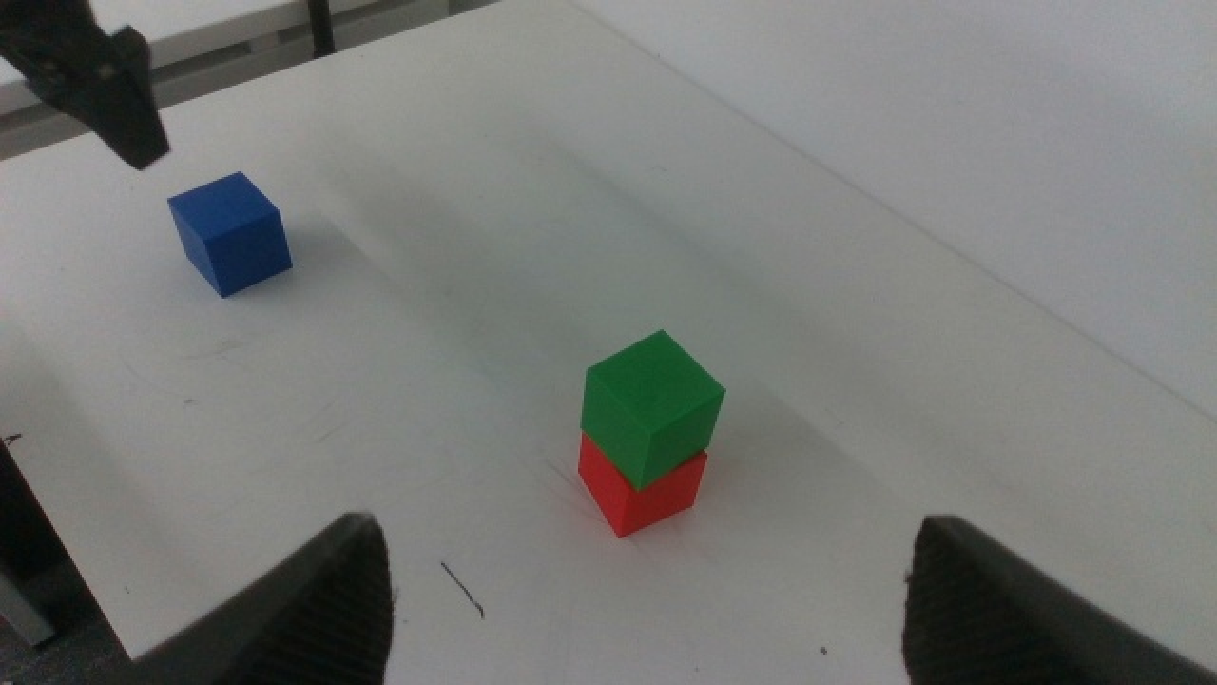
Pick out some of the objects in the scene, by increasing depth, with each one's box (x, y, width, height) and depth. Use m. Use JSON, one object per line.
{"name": "green cube", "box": [582, 331, 142, 160], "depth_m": 0.415}
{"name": "red cube", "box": [578, 434, 129, 103], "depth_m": 0.457}
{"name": "blue cube", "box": [167, 173, 126, 124], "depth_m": 0.537}

